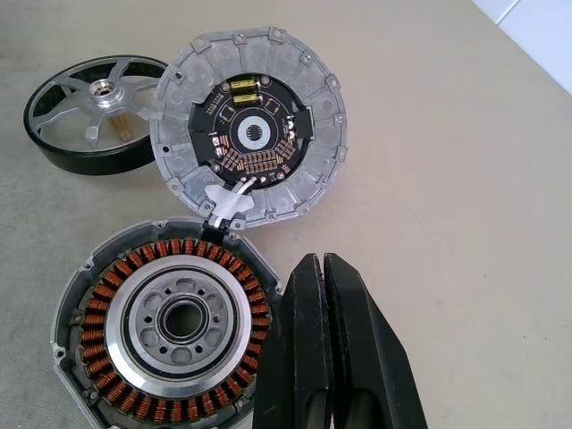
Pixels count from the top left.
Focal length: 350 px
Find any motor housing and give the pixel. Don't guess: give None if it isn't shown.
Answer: (165, 335)
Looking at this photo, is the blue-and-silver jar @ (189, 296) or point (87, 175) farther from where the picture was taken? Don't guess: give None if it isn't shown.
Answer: None
